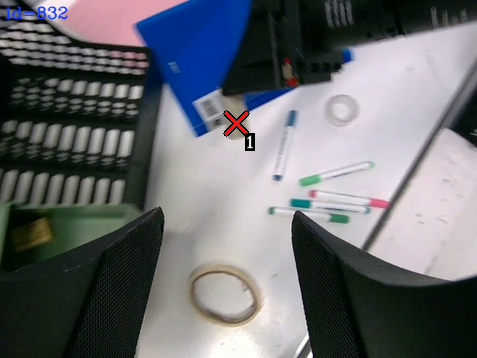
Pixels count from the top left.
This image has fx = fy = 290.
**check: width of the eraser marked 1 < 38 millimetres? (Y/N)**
Y

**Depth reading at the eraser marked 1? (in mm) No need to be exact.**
around 294 millimetres

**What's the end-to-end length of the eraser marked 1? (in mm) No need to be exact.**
around 42 millimetres

